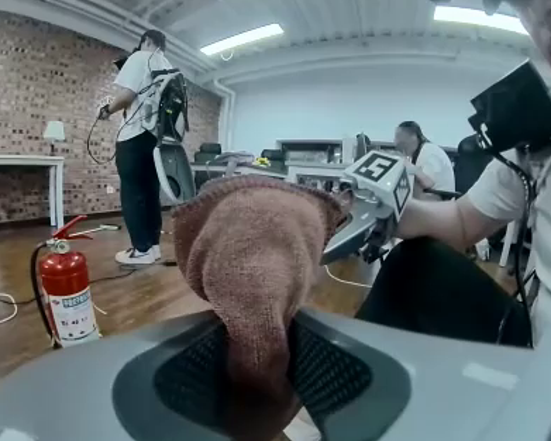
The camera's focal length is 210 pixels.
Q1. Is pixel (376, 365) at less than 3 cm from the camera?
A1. No.

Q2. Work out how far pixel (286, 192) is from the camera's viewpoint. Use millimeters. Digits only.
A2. 102

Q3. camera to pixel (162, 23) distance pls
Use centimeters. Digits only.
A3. 187.8

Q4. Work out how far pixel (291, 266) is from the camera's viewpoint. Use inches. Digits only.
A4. 3.7

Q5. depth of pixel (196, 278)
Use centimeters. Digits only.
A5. 8.9

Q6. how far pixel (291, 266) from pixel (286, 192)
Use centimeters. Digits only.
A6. 3.6

